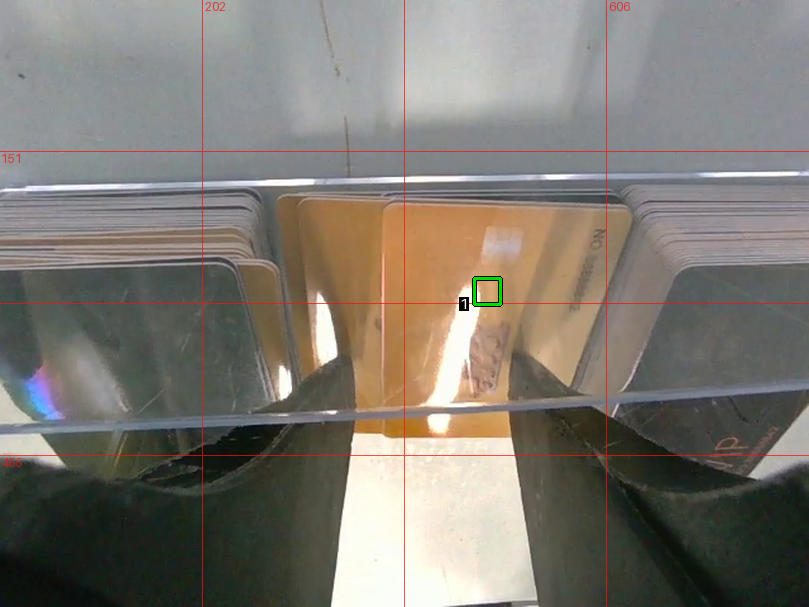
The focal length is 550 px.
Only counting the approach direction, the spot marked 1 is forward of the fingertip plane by 5 mm.
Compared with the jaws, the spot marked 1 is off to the right.
